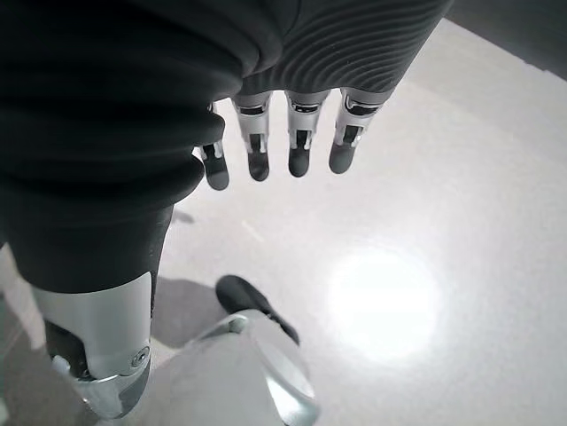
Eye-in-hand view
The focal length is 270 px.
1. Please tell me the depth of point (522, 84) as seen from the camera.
approximately 21.2 inches
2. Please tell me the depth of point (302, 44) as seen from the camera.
approximately 2.9 inches
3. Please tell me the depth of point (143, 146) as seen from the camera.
approximately 2.0 inches
